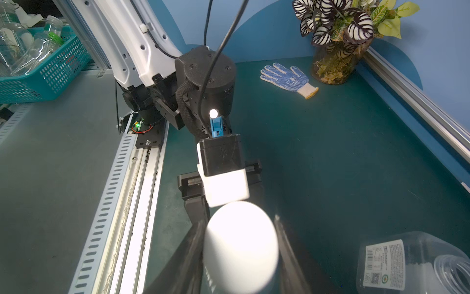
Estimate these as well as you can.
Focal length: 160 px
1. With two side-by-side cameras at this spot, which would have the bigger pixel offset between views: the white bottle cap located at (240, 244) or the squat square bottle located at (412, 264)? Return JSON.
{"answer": "the white bottle cap"}
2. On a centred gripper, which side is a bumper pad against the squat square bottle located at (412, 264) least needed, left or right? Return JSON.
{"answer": "left"}
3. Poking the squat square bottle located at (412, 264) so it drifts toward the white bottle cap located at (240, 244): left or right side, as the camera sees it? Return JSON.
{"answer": "right"}
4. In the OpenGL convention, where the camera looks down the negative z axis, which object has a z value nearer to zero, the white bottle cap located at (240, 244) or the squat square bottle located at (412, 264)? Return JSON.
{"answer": "the white bottle cap"}
